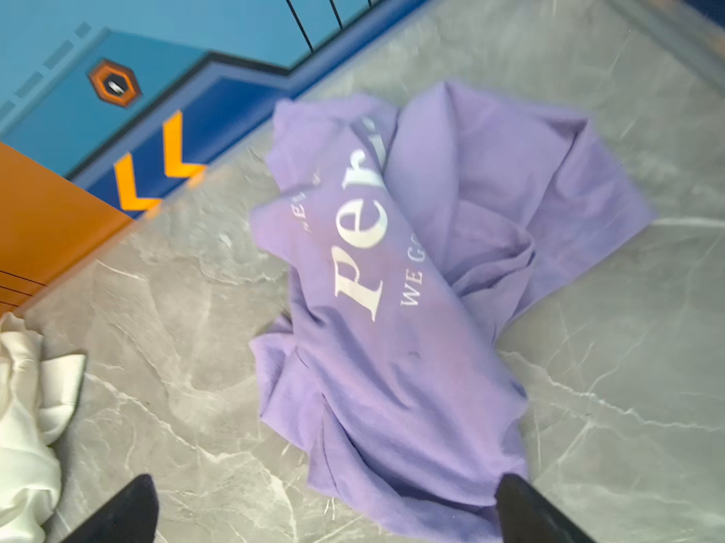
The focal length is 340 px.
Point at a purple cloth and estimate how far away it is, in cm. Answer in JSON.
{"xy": [420, 258], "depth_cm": 17.9}
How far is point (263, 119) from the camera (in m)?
0.430
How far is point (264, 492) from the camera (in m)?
0.272
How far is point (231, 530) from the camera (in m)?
0.275
